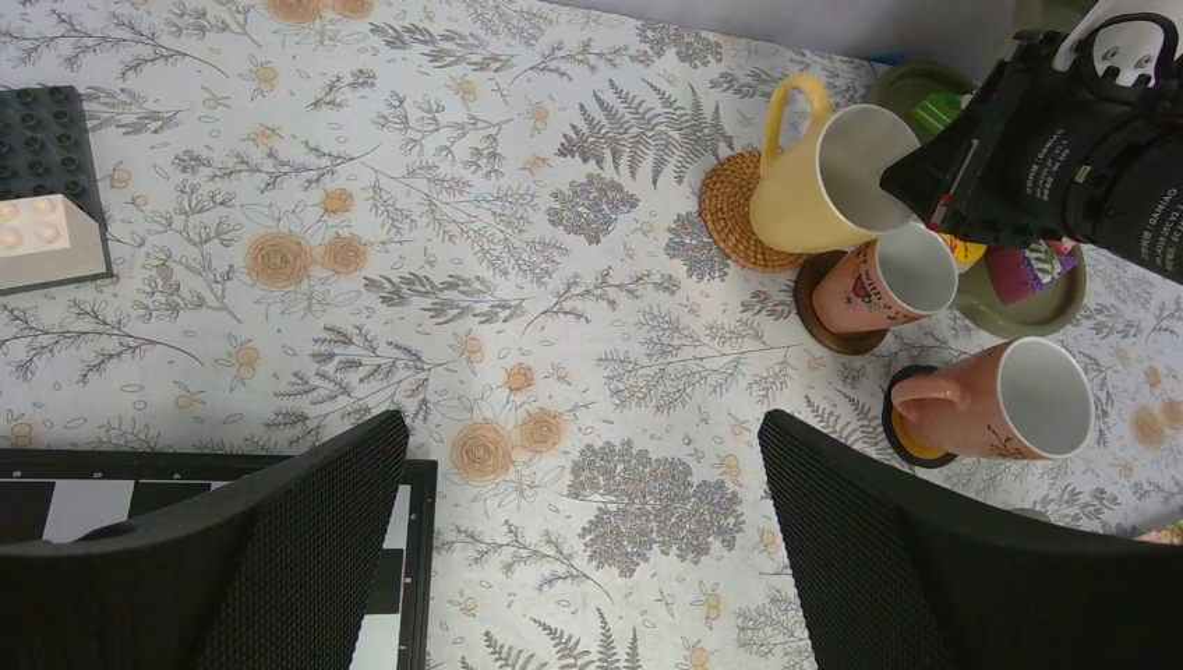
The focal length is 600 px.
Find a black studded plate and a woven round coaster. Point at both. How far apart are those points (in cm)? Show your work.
Black studded plate: pixel (42, 154), depth: about 36.0 cm
Woven round coaster: pixel (733, 210), depth: about 48.4 cm
Offset across the image: about 44.7 cm
Depth offset = 48.4 - 36.0 = 12.4 cm
Straight-line distance = sqrt(offset across the image^2 + depth offset^2) = sqrt(44.7^2 + 12.4^2) = 46.4 cm
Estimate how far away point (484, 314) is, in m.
0.42
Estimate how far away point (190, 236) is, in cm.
37.8
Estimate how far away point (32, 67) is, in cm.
37.9
